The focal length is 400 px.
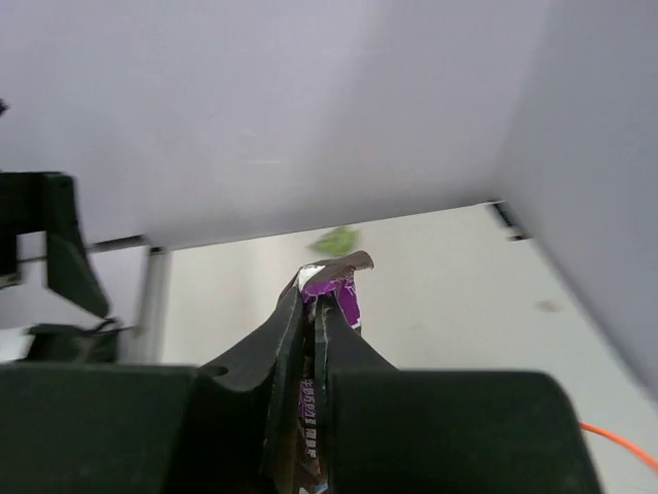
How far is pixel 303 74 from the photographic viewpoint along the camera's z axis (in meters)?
0.630

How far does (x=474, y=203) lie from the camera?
2.938ft

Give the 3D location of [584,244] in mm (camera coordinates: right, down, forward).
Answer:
(438, -15, 684)

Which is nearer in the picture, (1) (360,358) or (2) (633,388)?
(1) (360,358)

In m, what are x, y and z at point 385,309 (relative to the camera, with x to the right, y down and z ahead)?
(0.093, 0.094, 0.675)

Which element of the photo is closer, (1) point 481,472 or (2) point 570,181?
(1) point 481,472

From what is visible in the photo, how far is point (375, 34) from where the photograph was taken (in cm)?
60.4

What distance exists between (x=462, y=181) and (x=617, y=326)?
385 millimetres

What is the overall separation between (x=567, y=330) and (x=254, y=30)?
2.155 ft

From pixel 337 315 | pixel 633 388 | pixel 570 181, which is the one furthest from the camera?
pixel 570 181

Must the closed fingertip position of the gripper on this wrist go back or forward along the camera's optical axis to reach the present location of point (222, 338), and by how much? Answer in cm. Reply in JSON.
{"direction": "forward", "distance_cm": 50.5}

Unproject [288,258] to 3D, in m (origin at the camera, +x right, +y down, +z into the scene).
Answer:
(-0.077, 0.011, 0.762)

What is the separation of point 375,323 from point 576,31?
555 mm

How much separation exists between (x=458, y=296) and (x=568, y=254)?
230 mm

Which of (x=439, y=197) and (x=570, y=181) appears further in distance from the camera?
(x=439, y=197)

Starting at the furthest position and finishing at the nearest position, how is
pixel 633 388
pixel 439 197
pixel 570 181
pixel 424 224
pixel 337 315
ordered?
pixel 439 197 > pixel 424 224 > pixel 570 181 > pixel 633 388 > pixel 337 315

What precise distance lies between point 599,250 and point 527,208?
191 mm

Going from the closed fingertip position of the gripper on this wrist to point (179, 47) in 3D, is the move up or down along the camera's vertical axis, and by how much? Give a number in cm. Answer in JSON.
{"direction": "up", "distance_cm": 31.0}

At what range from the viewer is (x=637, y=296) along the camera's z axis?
596 mm

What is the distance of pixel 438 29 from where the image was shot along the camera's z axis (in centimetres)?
61.4

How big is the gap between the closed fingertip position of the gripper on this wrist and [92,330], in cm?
49.3

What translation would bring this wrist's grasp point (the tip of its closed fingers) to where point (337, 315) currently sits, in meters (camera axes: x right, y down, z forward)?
(0.009, 0.001, -0.035)

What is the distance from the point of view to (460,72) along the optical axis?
0.670m

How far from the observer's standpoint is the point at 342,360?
0.083 m

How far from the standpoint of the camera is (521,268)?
718 mm

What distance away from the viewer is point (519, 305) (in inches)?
26.24

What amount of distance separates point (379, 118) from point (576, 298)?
0.453m
